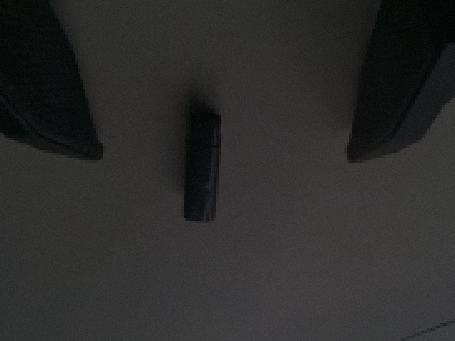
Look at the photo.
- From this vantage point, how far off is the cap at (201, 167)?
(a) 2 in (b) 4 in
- (b) 4 in
